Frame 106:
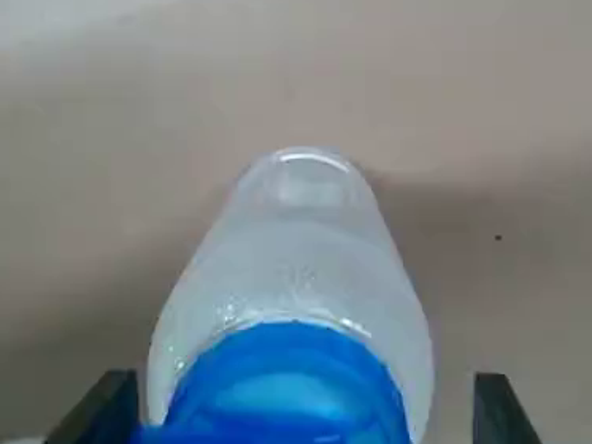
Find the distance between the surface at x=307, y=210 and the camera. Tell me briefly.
Around 256mm.
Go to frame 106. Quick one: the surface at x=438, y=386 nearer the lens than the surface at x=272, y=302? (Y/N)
N
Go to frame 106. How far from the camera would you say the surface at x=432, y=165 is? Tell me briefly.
I'd estimate 372mm.
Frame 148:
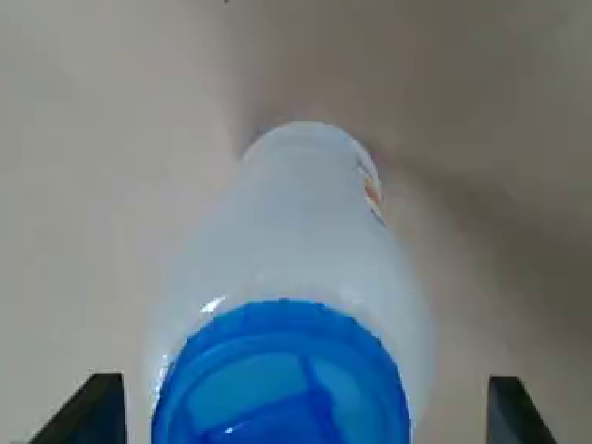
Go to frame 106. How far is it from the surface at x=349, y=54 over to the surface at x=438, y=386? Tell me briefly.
Somewhere around 224mm.
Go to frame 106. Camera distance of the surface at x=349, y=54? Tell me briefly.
Somewhere near 359mm.
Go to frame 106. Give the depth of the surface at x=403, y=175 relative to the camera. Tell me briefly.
Roughly 375mm.
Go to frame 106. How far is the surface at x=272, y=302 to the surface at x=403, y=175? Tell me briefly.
That's roughly 230mm.
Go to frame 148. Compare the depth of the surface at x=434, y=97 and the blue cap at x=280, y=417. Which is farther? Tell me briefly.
The surface at x=434, y=97 is the farther one.
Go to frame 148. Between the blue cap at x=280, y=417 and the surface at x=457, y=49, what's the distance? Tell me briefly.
The distance is about 276mm.
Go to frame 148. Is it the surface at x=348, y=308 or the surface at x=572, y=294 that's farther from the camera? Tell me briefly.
I'd go with the surface at x=572, y=294.
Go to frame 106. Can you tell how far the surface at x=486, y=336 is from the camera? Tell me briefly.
399mm, roughly.
